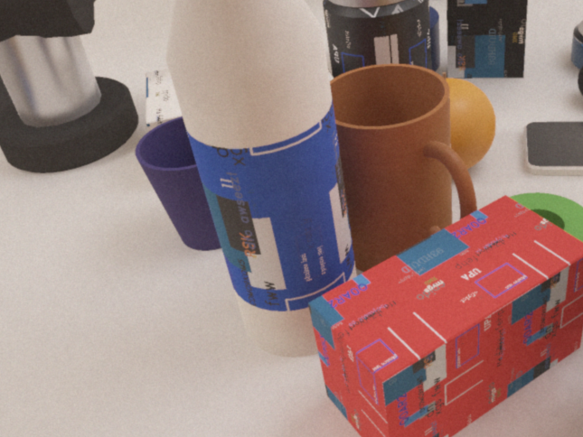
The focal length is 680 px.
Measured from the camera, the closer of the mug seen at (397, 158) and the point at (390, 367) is the point at (390, 367).
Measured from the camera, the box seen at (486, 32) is 24.2 inches away.
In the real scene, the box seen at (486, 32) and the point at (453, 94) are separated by 6.3 inches, point to point.
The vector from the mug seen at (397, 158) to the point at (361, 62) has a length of 7.1 inches.
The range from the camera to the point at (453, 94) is 19.3 inches.
